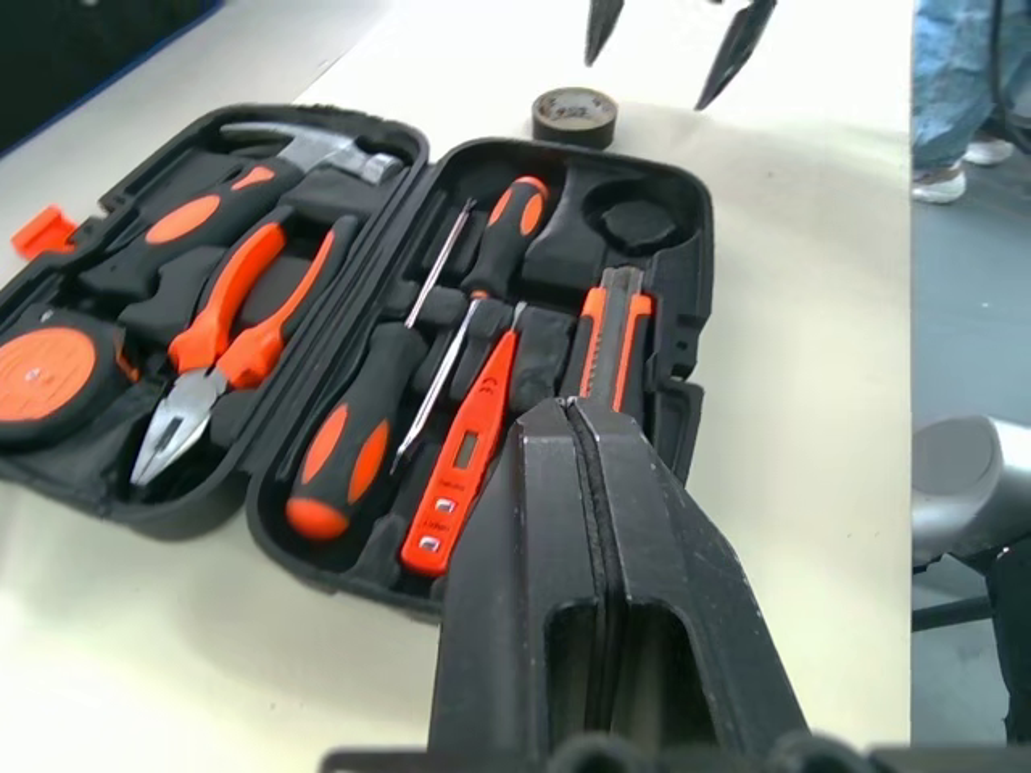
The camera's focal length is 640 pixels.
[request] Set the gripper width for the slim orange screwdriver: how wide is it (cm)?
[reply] 1.9
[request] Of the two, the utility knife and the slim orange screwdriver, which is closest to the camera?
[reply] slim orange screwdriver
